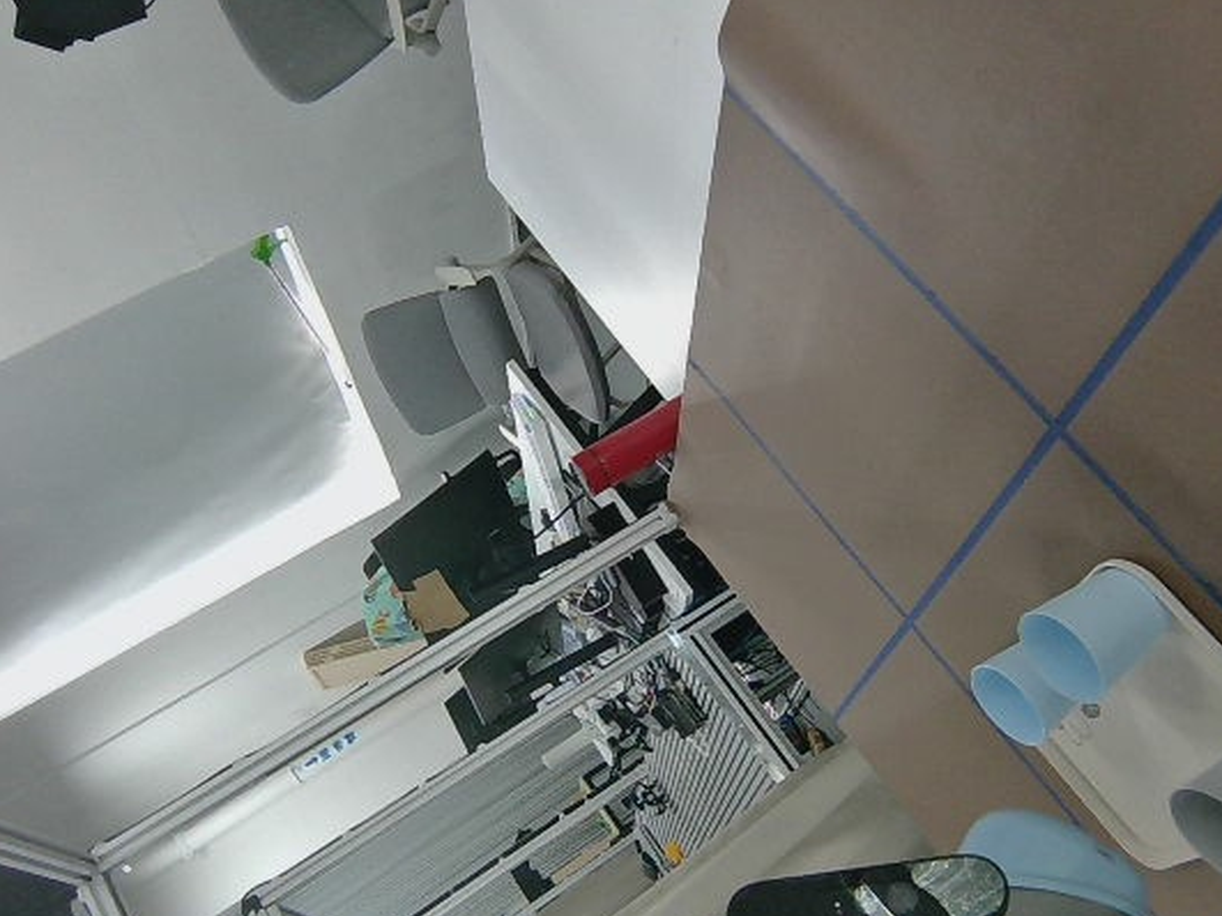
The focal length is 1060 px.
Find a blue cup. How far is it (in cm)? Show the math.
Position in the image: (1098, 629)
Endpoints: (1043, 677), (1141, 580)
Size in pixels = √((1141 - 1043)² + (677 - 580)²) = 138 px
Actual size ≈ 9.8 cm
Depth = focal length · actual size / size in pixels = 1060 · 9.8 / 138 = 75.3 cm
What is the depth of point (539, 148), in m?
1.563
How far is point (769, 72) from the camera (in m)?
0.825
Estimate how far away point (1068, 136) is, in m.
0.614
